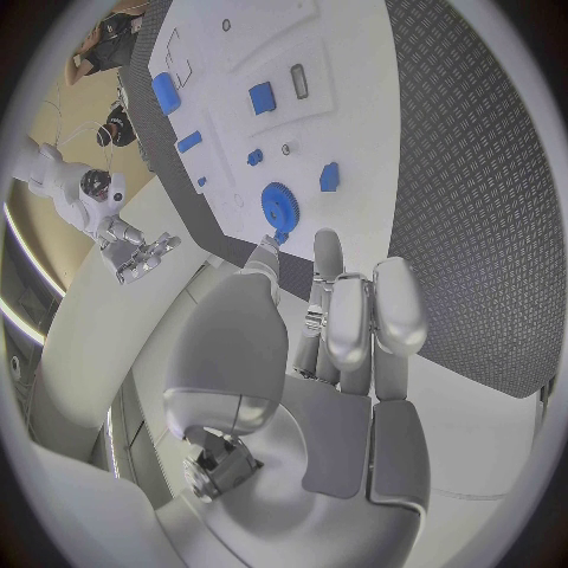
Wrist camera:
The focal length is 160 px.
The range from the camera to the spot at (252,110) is 5.2 inches.
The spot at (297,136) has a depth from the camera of 5.3 inches.
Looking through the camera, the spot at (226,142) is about 7.4 inches away.
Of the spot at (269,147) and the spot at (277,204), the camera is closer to the spot at (269,147).
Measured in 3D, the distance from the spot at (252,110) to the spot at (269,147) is 1.6 inches.
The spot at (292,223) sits 8.3 inches from the camera.
